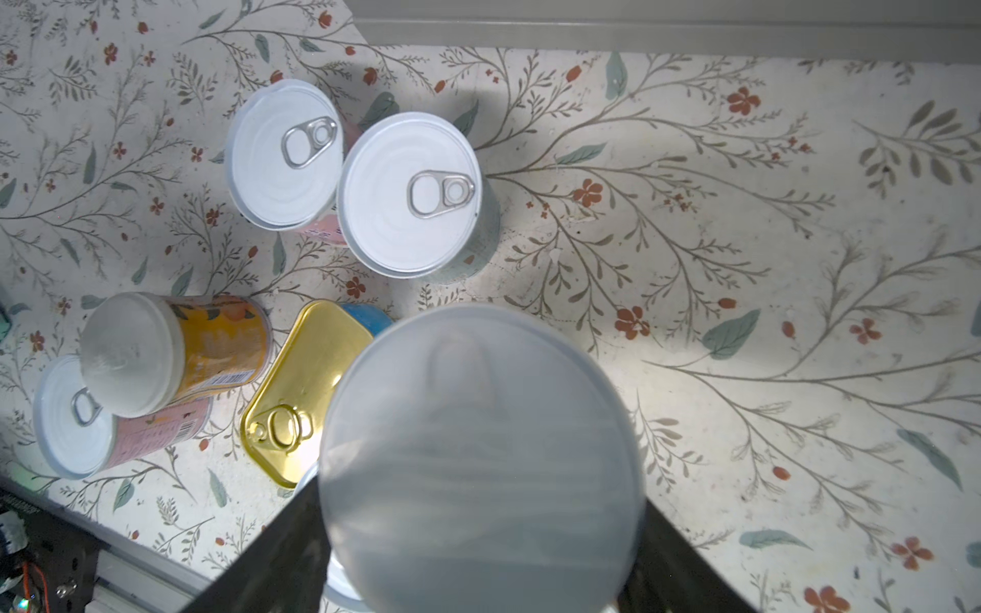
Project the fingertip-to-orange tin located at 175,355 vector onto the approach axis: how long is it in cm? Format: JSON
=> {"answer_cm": 9.5}
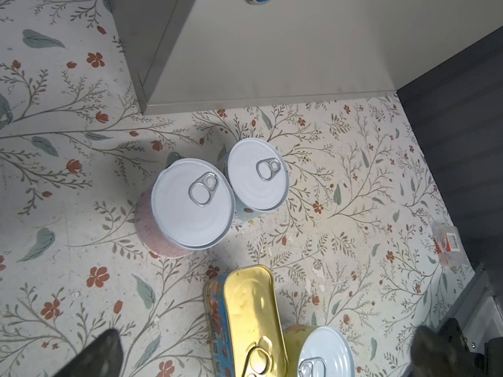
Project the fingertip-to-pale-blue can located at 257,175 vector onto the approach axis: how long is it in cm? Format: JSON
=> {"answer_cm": 20.5}
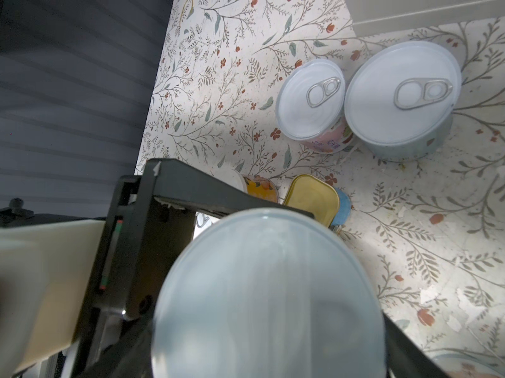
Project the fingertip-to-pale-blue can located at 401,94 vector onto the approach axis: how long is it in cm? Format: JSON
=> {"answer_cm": 10.8}
